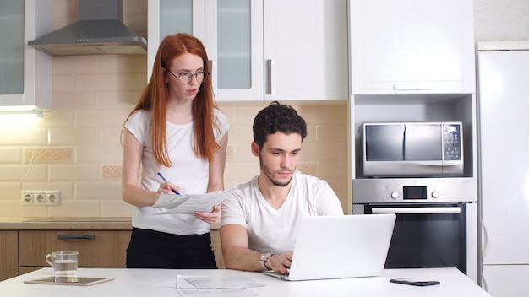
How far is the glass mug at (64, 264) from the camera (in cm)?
195.0
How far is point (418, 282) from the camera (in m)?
1.837
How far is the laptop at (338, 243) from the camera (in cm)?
184.9
